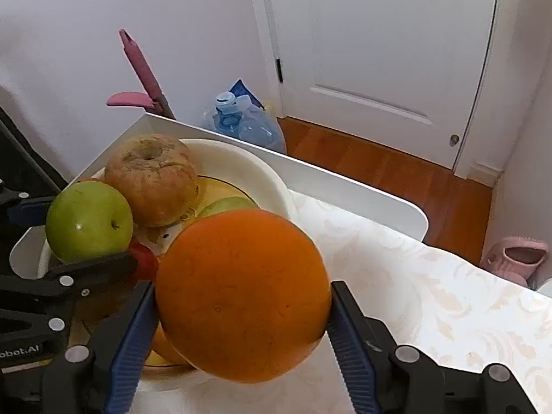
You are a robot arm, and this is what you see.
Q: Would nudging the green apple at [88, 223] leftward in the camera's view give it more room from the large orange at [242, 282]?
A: Yes
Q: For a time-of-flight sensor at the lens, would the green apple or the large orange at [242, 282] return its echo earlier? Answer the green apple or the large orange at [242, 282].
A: The large orange
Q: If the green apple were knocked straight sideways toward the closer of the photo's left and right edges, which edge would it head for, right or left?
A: Left
